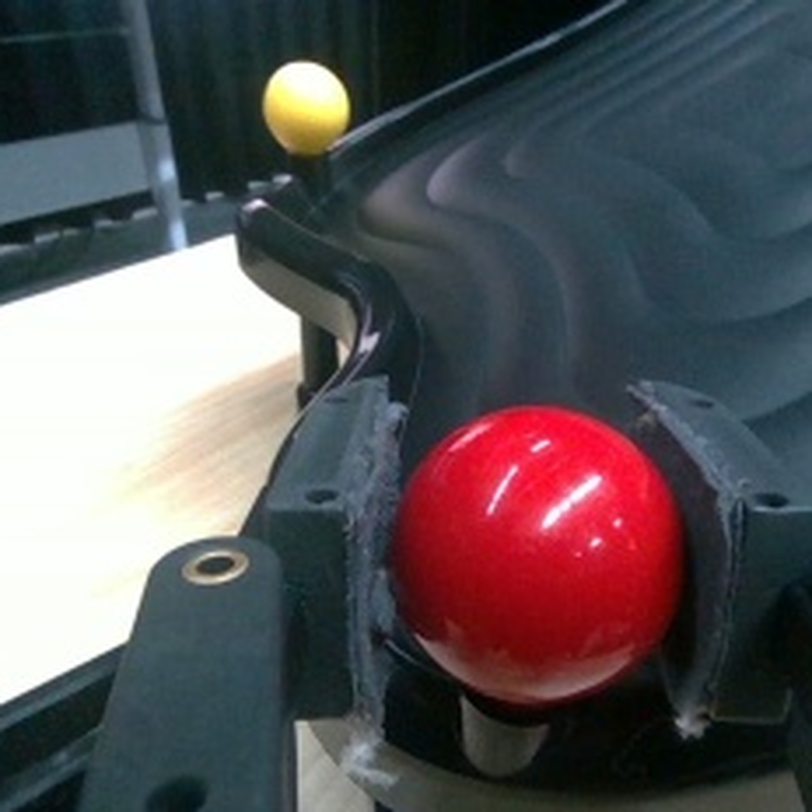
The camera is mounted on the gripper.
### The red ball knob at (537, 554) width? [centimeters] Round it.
3 cm.

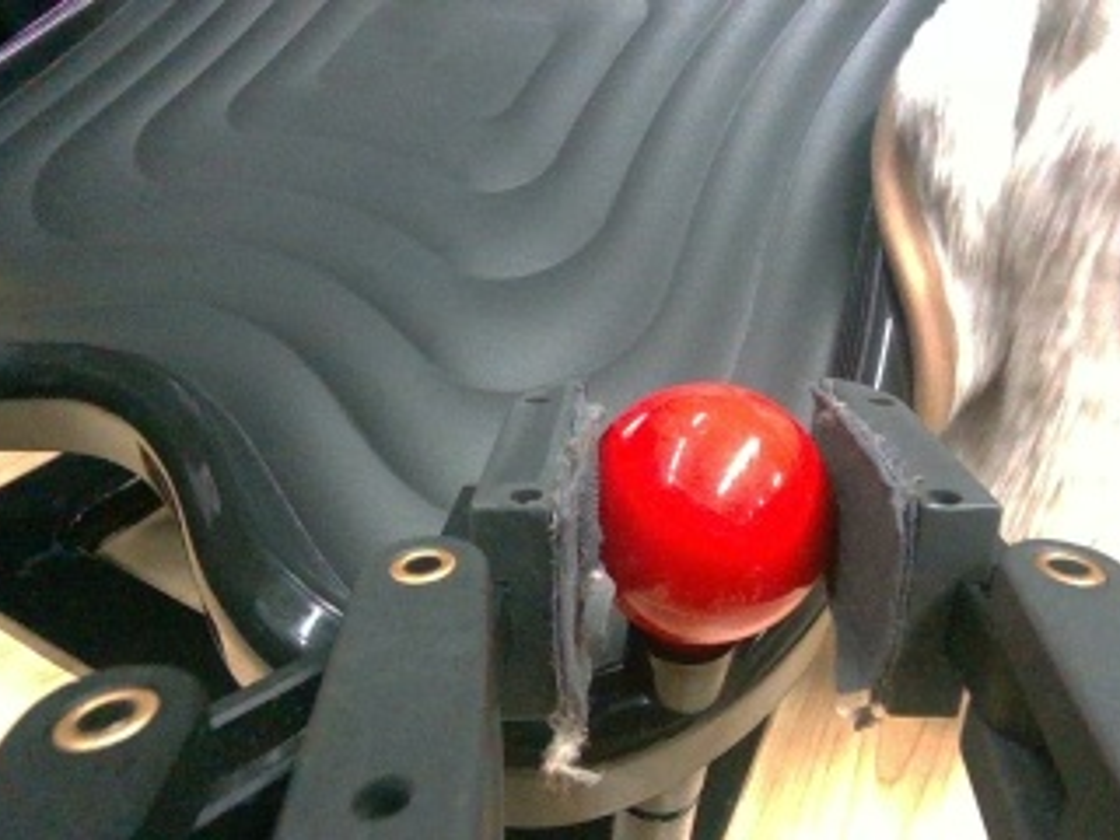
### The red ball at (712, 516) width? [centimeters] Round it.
3 cm.

